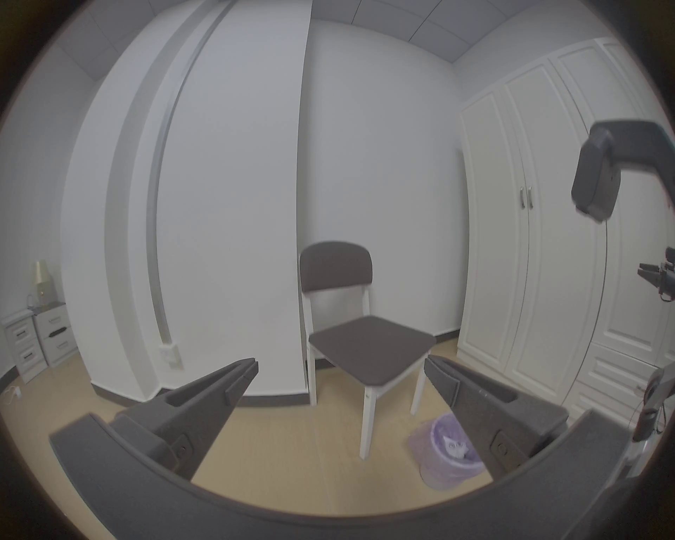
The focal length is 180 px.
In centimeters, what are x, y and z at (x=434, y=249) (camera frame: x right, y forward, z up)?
(68.7, 118.6, 15.2)

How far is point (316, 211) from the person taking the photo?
975mm

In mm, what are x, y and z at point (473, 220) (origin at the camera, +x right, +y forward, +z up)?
(855, 950, 315)

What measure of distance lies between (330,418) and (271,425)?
274 millimetres

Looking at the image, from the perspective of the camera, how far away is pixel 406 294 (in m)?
1.17

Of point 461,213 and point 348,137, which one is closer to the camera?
point 348,137

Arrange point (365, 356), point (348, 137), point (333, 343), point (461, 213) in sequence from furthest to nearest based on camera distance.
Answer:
point (461, 213) → point (348, 137) → point (333, 343) → point (365, 356)

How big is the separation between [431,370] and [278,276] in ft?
2.23

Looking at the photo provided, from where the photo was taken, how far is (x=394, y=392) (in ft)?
2.83

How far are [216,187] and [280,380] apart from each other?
877 millimetres

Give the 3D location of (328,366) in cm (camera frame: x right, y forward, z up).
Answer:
(-5.1, 109.5, -61.4)

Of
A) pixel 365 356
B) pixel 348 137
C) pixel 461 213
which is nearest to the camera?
pixel 365 356

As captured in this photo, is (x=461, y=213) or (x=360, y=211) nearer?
(x=360, y=211)

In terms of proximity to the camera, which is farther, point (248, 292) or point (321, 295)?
point (321, 295)

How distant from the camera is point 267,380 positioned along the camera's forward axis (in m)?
0.73

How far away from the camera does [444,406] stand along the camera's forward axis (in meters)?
0.70

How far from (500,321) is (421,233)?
733mm

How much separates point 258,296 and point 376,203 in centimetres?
83.0

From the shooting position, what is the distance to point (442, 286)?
124.5cm

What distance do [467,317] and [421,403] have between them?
633 mm

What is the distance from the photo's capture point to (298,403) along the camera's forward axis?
30.41 inches

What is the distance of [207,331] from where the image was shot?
65.9 centimetres

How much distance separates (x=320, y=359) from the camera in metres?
1.07
